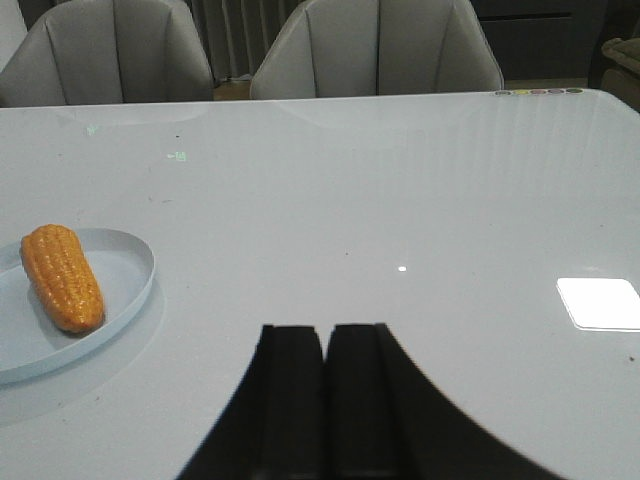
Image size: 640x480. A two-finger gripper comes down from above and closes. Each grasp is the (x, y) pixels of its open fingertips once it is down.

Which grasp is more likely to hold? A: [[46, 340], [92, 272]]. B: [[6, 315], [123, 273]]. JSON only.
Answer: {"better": "B", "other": "finger_hits_object"}

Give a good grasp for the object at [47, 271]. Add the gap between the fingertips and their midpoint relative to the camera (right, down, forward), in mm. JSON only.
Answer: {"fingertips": [[22, 305], [107, 275]], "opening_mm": 64, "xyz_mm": [-203, 50, 403]}

